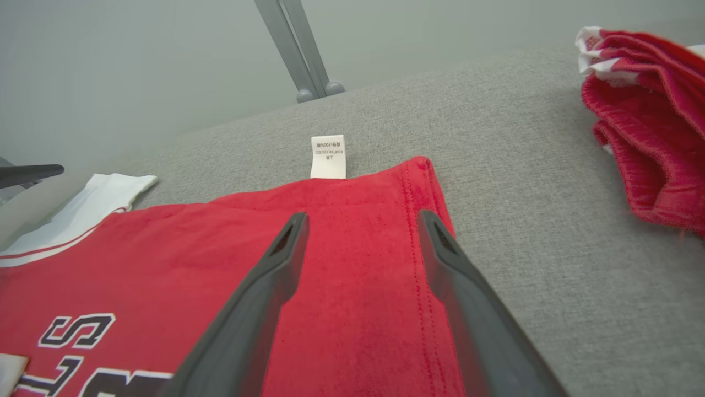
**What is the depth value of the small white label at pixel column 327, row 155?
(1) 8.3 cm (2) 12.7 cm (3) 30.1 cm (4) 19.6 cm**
4

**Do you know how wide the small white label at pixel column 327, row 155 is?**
2.5 cm

